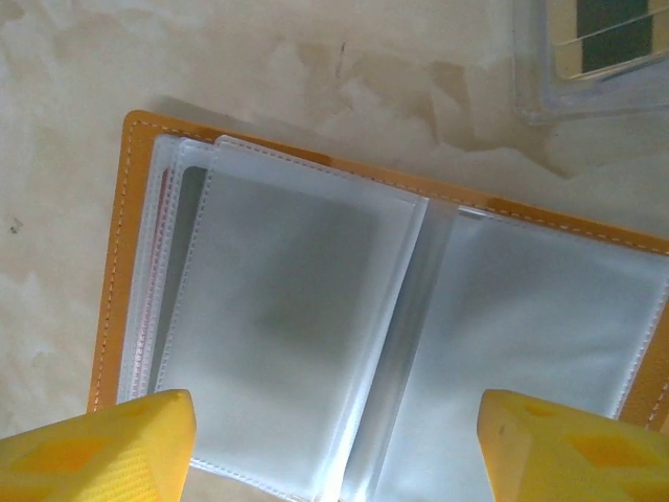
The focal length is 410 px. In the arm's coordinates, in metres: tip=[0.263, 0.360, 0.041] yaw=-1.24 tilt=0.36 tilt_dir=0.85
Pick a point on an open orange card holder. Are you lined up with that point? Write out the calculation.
Open orange card holder: pixel (314, 314)
Going straight down, the gripper lands at: (351, 372)
Offset right in the picture ≈ -0.010 m
Offset up in the picture ≈ 0.016 m
Picture right, in the arm's axes = (cos(yaw), sin(yaw)) = (cos(-1.24), sin(-1.24)) = (0.325, -0.946)
Picture up, in the arm's axes = (-sin(yaw), cos(yaw)) = (0.946, 0.325)
Move = offset right × picture right + offset up × picture up = -0.010 × (0.325, -0.946) + 0.016 × (0.946, 0.325) = (0.012, 0.015) m
Target = tip + move = (0.263, 0.360) + (0.012, 0.015) = (0.275, 0.375) m
Distance to move = √(0.012² + 0.015²) = 0.019 m
Lined up (within 0.02 m)? 0.019 < 0.02, so yes
